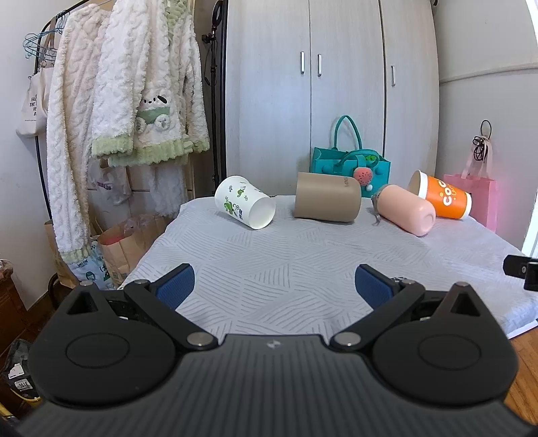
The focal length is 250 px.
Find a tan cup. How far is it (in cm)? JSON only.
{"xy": [329, 198], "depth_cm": 37.3}
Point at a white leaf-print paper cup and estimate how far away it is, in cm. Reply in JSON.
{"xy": [238, 198], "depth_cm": 36.8}
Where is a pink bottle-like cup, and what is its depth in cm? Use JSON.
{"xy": [398, 205], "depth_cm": 36.5}
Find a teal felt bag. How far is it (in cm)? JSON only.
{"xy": [328, 161], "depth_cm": 83.3}
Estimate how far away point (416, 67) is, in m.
0.910
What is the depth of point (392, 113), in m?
0.981
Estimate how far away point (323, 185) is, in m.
0.377
